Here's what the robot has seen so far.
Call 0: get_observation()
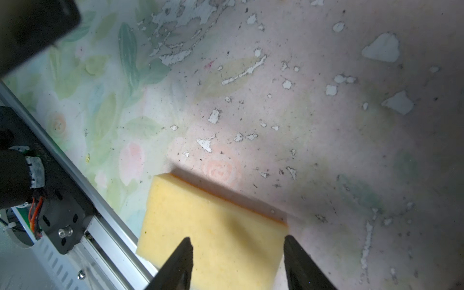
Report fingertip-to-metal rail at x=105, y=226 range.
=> ~17.7 cm
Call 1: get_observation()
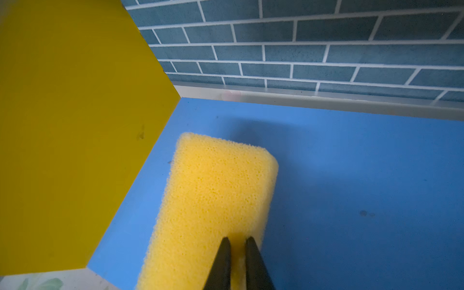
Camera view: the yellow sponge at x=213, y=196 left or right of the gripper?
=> Left
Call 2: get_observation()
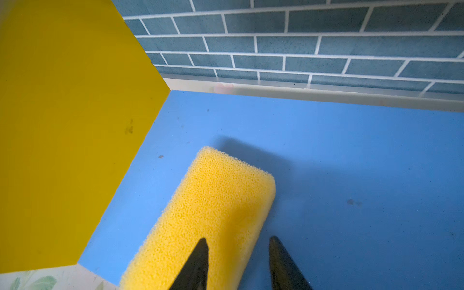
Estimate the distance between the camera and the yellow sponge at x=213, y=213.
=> ~11.7 cm
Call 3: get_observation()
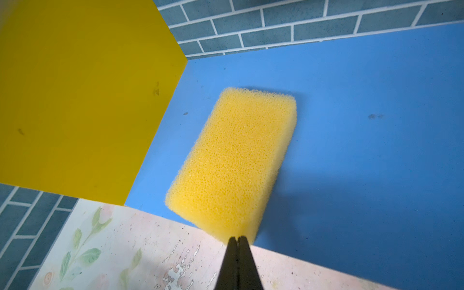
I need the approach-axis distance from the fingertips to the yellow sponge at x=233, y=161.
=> ~4.5 cm
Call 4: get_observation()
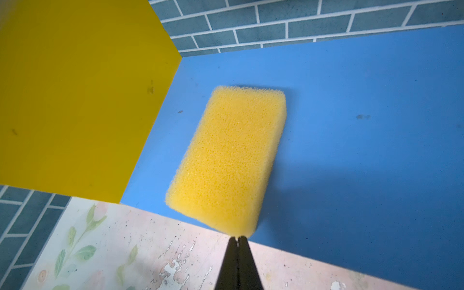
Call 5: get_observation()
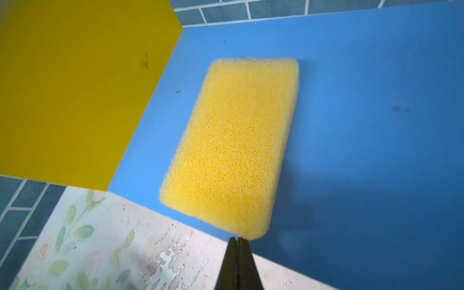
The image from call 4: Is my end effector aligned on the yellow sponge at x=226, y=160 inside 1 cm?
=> No
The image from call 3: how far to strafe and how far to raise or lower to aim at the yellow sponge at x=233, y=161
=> 0.0 cm left, then 2.6 cm up
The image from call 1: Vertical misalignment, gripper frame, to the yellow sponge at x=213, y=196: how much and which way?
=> 1.6 cm up
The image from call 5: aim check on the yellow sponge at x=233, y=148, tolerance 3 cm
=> No
